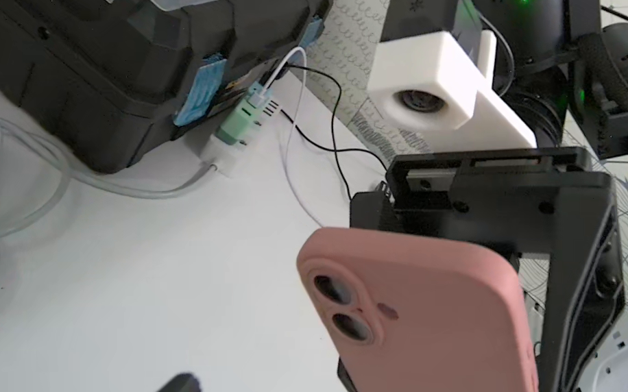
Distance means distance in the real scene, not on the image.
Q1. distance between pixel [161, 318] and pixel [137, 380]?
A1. 54 mm.

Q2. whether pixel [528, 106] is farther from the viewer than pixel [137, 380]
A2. No.

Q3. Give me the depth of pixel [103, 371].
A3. 426 mm.

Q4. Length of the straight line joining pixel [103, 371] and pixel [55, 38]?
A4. 266 mm.

